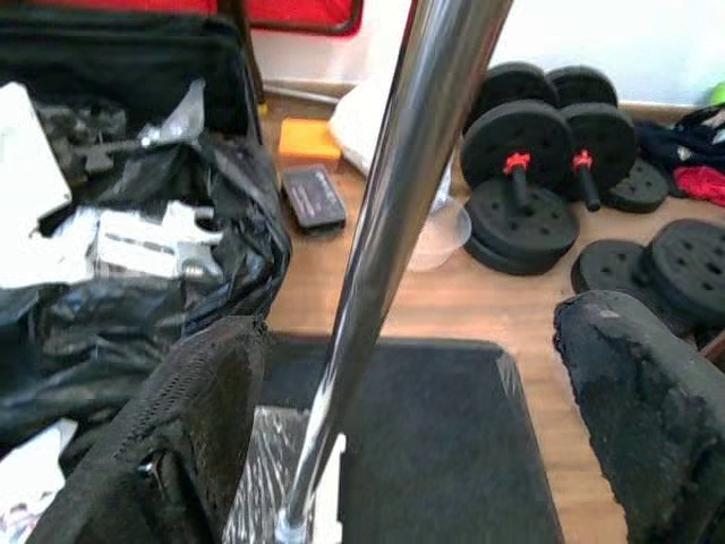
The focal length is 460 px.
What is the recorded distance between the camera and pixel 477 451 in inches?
23.02

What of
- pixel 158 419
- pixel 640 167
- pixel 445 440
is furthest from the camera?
pixel 640 167

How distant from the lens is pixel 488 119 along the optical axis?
824 mm

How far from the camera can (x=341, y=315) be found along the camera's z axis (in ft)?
0.504

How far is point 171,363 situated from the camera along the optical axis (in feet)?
0.260

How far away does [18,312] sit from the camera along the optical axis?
44.2cm

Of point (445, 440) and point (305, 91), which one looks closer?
point (445, 440)

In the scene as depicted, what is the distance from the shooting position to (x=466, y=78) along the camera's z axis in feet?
0.305

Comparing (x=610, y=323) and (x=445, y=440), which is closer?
(x=610, y=323)

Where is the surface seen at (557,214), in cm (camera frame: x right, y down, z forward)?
(35.1, -9.7, 82.9)

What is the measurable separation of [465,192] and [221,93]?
0.496 metres

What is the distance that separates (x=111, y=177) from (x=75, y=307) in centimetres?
23.7

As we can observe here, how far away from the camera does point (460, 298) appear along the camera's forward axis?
759 millimetres

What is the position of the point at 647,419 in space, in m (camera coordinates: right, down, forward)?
(0.044, 0.023, 0.071)

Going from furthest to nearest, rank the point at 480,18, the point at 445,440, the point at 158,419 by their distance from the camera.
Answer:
the point at 445,440, the point at 480,18, the point at 158,419

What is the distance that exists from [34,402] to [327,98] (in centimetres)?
83.6

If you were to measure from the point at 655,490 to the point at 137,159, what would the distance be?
684 millimetres

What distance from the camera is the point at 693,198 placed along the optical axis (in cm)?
102.3

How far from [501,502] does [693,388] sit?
0.562m

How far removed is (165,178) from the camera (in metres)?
0.605

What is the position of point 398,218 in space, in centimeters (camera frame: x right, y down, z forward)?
(0.9, -1.3, 11.6)

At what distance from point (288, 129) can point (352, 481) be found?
0.686 meters

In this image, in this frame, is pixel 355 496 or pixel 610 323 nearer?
pixel 610 323
